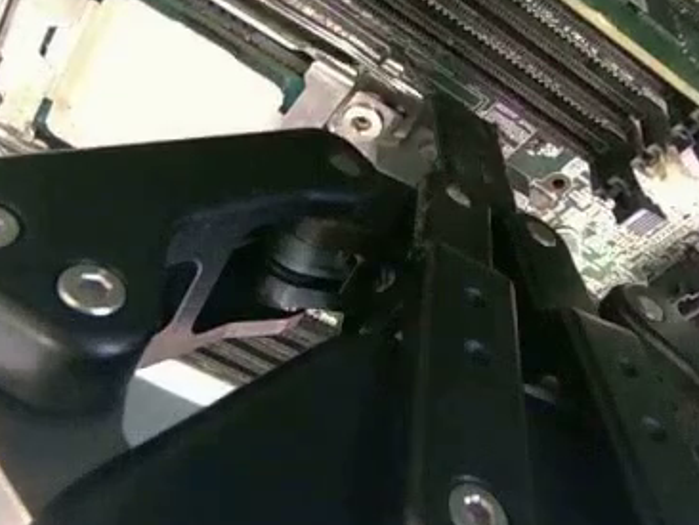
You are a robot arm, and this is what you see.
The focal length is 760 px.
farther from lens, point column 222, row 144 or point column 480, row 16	point column 480, row 16
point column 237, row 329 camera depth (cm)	11.0
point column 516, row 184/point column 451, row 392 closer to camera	point column 451, row 392
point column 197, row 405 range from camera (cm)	24.1
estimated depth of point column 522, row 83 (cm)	14.3
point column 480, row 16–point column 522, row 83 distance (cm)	1.7
